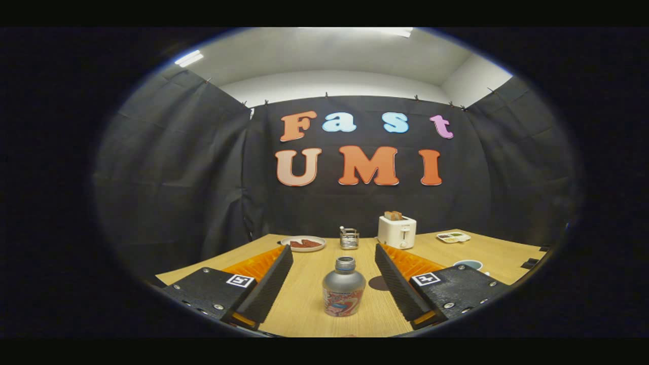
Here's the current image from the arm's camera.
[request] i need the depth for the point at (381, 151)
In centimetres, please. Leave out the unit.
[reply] 87.1
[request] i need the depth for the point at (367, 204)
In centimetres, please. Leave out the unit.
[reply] 87.4
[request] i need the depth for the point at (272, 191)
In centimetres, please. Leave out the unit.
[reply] 96.4
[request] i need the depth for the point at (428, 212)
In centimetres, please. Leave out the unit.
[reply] 82.6
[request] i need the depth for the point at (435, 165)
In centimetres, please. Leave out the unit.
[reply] 82.6
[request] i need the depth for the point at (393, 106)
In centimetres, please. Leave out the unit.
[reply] 87.2
